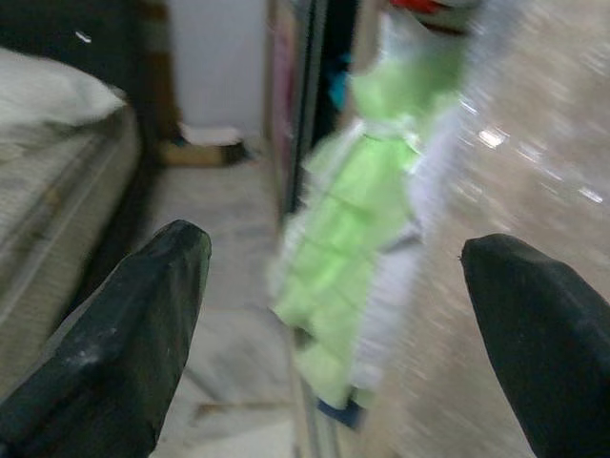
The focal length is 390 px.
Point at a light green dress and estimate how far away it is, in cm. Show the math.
Location: (356, 209)
Edges: (308, 380), (398, 61)
Apparent span = √((398 − 308)² + (380 − 61)²) = 331 px
Real span ≈ 55.7 cm
Distance = focal length × real span ÷ apparent span = 390 × 55.7 ÷ 331 = 65.6 cm
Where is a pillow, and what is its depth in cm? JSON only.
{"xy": [50, 99], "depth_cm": 91.0}
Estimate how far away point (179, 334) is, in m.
0.080
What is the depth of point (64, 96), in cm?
93.2
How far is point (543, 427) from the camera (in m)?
0.071
